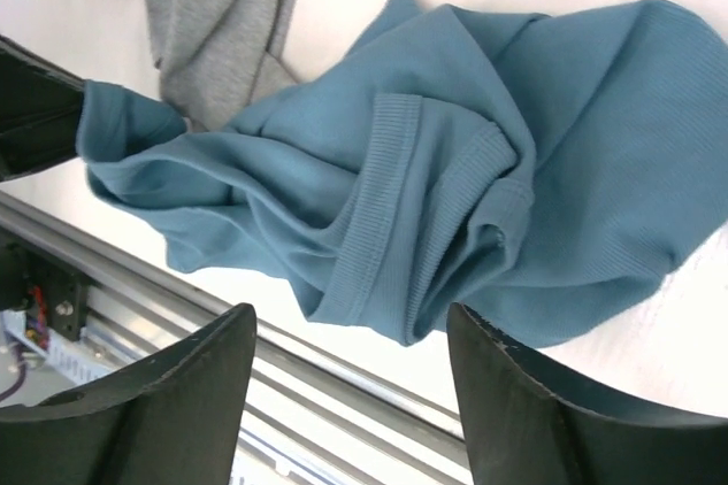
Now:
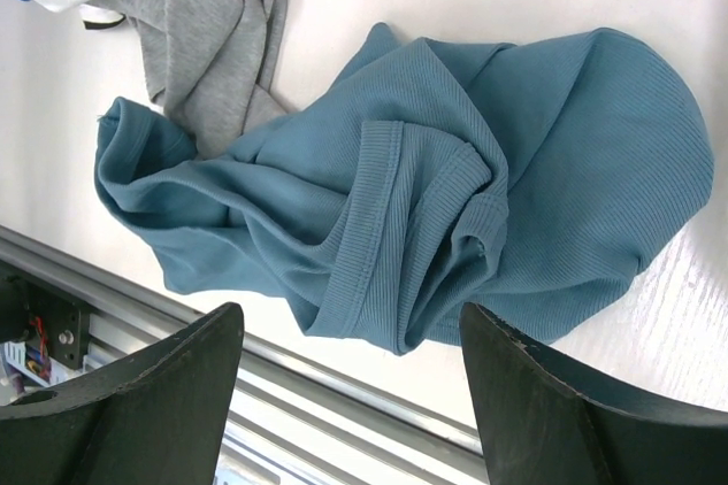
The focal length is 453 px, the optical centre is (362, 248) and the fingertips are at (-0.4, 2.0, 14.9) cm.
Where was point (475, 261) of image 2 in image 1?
[493, 251]
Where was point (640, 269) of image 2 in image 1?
[672, 268]
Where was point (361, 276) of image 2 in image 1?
[369, 263]
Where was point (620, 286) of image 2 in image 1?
[649, 285]
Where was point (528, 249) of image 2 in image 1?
[551, 241]
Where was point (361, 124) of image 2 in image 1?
[375, 97]
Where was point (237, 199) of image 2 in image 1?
[239, 176]
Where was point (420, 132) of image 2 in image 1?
[440, 108]
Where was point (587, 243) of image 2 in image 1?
[617, 236]
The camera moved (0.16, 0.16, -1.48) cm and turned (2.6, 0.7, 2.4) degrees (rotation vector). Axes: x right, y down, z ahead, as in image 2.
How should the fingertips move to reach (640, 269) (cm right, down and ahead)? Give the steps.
Same point in image 1: (672, 268)
Lens distortion: small
Without the rotation = (672, 268) rotated by (-2.6, -0.7, -2.4) degrees = (666, 276)
Disparity in x = 666 - 640 = 26 px
Pixels from centre = 666 - 362 = 304 px
Depth = (focal length * move right - pixels from centre * move ahead) / disparity = (453 * 0.16 - 304 * (-1.48)) / 26 = (72.48 - (-449.92)) / 26 = 522.4 / 26 = 20.1 cm
Right of the camera: about 12.5 cm
Down from the camera: about 0.9 cm
From the fingertips = (right, down, depth) - fingertips = (12.5, 0.9, 20.1) - (-0.4, 2.0, 14.9) = (12.9, -1.1, 5.2) cm
Between the fingers? no
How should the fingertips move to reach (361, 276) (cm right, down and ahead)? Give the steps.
Same point in image 1: (369, 263)
Lens distortion: small
Without the rotation = (369, 263) rotated by (-2.6, -0.7, -2.4) degrees = (365, 283)
Disparity in y = 283 - 276 = 7 px, too small to triangulate
Depth: about 20.7 cm
Right of the camera = (x - centre x) * depth / focal length = (361 - 362) * 20.7 / 453 = 0.0 cm
Down from the camera = (y - centre y) * depth / focal length = (276 - 248) * 20.7 / 453 = 1.3 cm
From the fingertips = (right, down, depth) - fingertips = (0.0, 1.3, 20.7) - (-0.4, 2.0, 14.9) = (0.4, -0.7, 5.8) cm
Between the fingers? no
